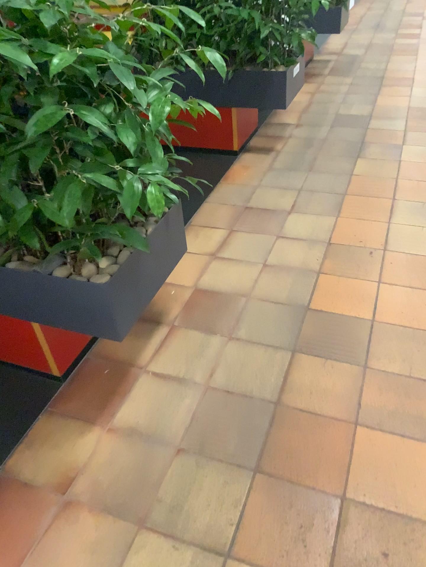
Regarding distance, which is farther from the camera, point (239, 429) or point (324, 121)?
point (324, 121)

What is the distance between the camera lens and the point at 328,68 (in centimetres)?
462

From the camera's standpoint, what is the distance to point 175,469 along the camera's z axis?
4.61 ft

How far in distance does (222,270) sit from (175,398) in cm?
73

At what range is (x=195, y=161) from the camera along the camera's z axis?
3100mm

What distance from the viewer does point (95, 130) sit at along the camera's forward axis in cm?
121

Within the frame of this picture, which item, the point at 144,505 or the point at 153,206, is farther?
the point at 144,505

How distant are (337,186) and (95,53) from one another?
199 centimetres

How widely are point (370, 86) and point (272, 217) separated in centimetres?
236

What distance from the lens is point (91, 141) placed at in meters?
1.15

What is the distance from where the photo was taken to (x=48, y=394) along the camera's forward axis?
65.9 inches

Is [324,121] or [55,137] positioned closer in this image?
[55,137]

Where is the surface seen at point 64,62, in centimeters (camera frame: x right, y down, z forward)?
(-30, -44, 95)

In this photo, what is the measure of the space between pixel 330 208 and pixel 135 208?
5.45ft

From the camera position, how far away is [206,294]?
2.04m

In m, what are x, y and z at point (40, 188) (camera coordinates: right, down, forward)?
(-0.48, -0.25, 1.31)

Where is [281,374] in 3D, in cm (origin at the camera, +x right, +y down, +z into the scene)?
(25, 34, 166)

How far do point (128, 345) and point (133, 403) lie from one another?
28 cm

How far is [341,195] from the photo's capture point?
2.65 m

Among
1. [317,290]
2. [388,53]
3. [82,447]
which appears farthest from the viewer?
[388,53]

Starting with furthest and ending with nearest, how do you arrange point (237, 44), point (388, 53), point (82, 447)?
point (388, 53), point (237, 44), point (82, 447)

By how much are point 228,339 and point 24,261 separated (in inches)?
31.4

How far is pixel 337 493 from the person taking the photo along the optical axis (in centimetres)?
131
